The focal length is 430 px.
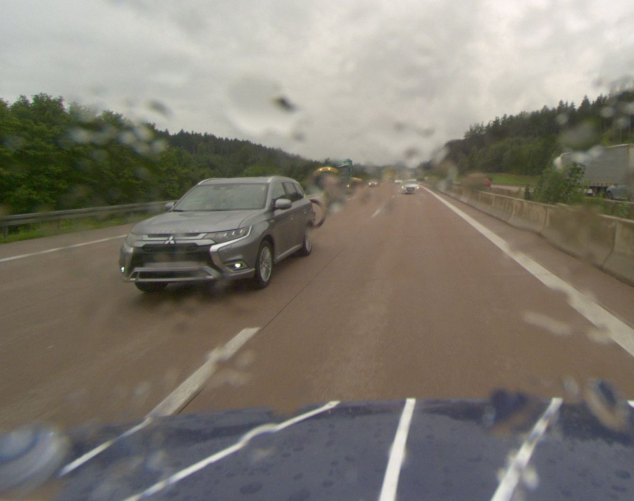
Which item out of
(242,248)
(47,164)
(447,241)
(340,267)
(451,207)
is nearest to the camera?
(242,248)

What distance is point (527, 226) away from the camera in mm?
10749

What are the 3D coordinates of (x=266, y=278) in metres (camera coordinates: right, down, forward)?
(-0.64, 0.38, 6.91)

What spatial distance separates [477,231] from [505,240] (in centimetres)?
187

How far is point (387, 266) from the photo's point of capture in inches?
325

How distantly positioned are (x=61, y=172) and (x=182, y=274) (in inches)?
2263

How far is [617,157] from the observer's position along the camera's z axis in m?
27.0

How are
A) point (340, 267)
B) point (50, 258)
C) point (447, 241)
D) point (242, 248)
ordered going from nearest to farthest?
1. point (242, 248)
2. point (340, 267)
3. point (447, 241)
4. point (50, 258)

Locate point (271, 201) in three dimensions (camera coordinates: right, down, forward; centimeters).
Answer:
(-65, -83, 739)

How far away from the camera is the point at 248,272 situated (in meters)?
6.35

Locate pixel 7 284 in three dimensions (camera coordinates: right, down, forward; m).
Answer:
(-5.27, 0.48, 9.35)

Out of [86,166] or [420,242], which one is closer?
[420,242]

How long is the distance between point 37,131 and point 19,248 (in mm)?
44951

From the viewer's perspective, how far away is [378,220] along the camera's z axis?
55.2 ft

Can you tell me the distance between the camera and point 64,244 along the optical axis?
15016 mm

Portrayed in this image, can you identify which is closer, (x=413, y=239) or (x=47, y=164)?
(x=413, y=239)

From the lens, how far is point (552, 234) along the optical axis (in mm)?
8686

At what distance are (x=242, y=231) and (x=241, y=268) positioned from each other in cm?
50

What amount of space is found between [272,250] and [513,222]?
8.29 m

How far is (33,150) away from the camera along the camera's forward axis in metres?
50.9

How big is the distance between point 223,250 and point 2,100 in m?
52.3

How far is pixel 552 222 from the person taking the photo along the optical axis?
8.75 meters
